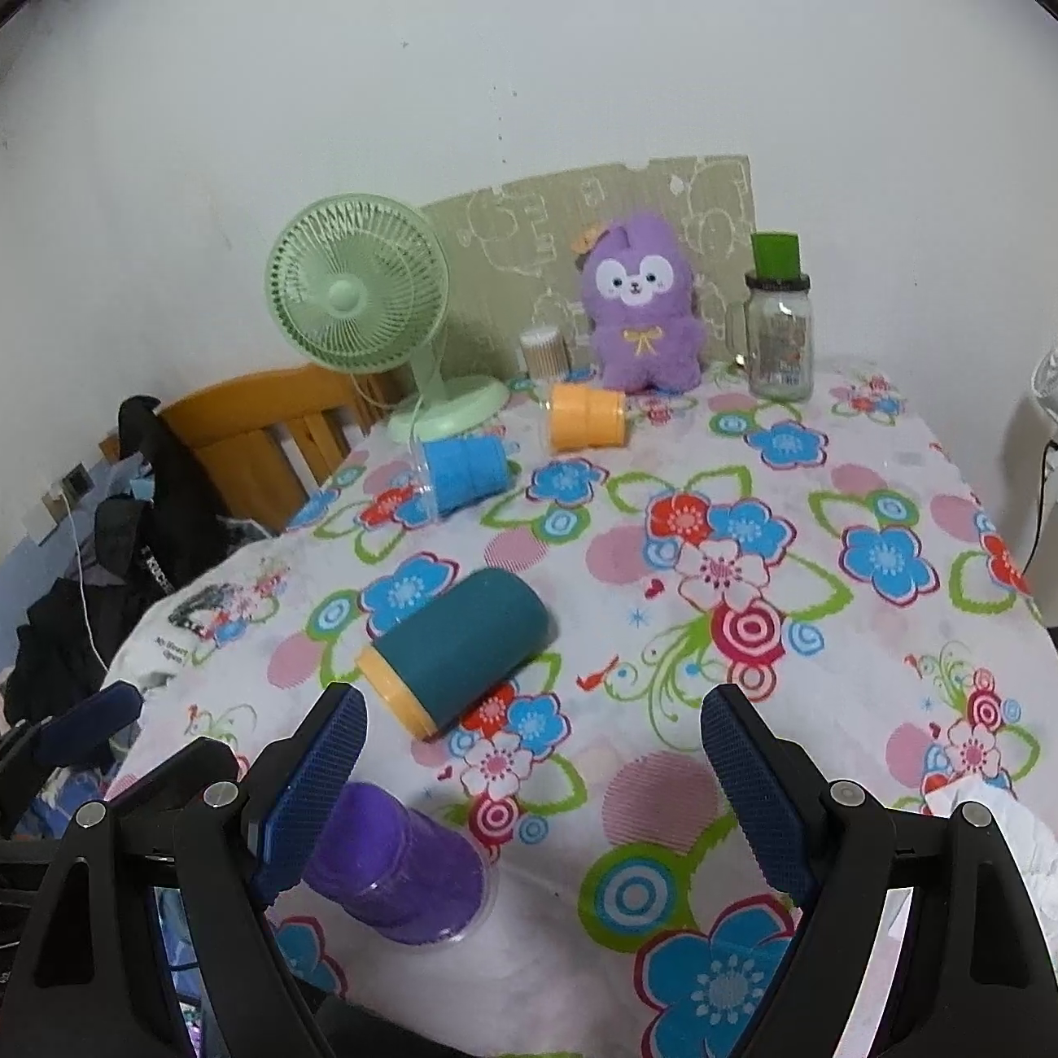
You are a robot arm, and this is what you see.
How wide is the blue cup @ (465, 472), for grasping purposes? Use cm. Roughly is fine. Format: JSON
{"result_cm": 7}
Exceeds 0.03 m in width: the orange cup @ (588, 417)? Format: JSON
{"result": true}
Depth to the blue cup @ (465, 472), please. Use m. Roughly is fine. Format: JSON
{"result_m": 0.43}
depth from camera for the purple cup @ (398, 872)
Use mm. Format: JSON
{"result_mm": 152}
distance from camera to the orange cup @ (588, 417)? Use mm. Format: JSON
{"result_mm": 459}
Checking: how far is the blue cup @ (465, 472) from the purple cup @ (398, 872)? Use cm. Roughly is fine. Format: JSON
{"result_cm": 34}
